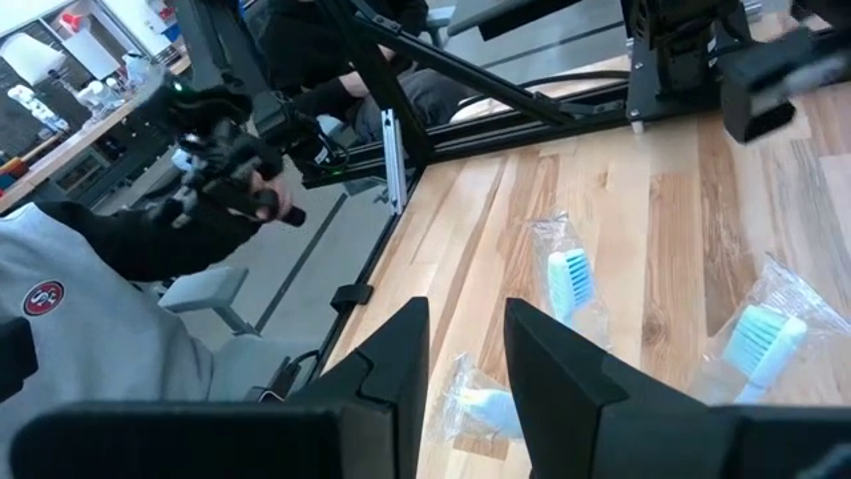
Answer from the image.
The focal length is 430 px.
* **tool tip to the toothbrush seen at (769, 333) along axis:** 1.7 cm
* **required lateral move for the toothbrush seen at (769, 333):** Right
